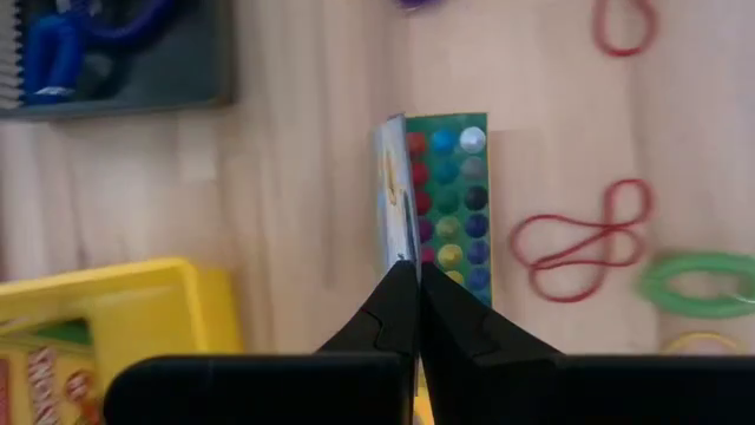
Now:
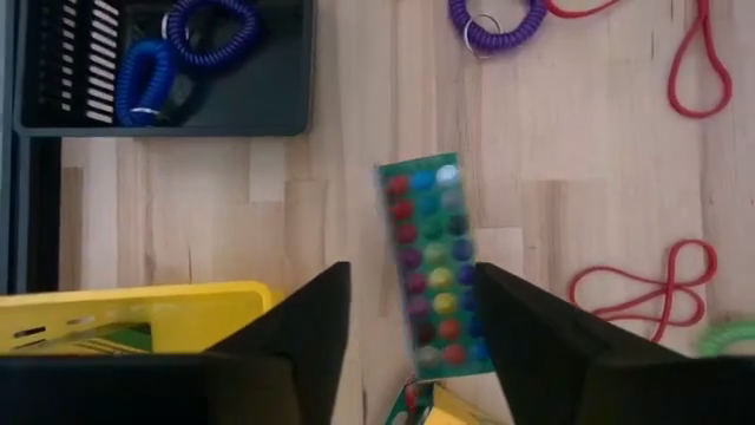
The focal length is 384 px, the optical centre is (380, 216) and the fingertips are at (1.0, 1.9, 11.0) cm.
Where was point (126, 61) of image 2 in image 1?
[27, 40]
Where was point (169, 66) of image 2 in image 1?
[75, 42]
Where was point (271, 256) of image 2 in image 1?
[210, 239]
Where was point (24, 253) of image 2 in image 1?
out of view
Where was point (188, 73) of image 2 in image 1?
[102, 51]
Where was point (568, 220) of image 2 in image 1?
[505, 170]
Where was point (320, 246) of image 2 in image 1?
[258, 224]
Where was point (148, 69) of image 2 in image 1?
[52, 47]
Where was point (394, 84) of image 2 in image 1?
[320, 46]
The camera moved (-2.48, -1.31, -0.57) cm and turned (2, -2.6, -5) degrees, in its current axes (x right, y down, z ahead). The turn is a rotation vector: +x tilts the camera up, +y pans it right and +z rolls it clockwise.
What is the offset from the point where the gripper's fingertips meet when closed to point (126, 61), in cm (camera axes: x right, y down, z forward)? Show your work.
Match in image 1: (27, 40)
Lens distortion: small
With the camera's turn undone = (27, 40) rotated by (-2, 2.6, 5) degrees = (78, 35)
Disparity in x = 78 - 126 = -48 px
Pixels from centre = 78 - 380 = -302 px
Depth = (focal length · move right - pixels from centre · move ahead) / disparity = (384 · (-2.48) - (-302) · (-0.57)) / (-48) = (-952.32 - 172.14) / (-48) = -1124.46 / (-48) = 23.4 cm
Right of the camera ≈ -15.7 cm
Down from the camera ≈ -9.5 cm
Offset = (right, down, depth) - fingertips = (-15.7, -9.5, 23.4) - (1.0, 1.9, 11.0) = (-16.7, -11.4, 12.4) cm
Between the fingers? no
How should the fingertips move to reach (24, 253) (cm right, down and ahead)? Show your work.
Match in image 1: out of view, so can't triangulate
Depth ≈ 23.2 cm
Right of the camera ≈ -21.9 cm
Down from the camera ≈ 2.3 cm
Offset = (right, down, depth) - fingertips = (-21.9, 2.3, 23.2) - (1.0, 1.9, 11.0) = (-22.9, 0.4, 12.2) cm
Between the fingers? no
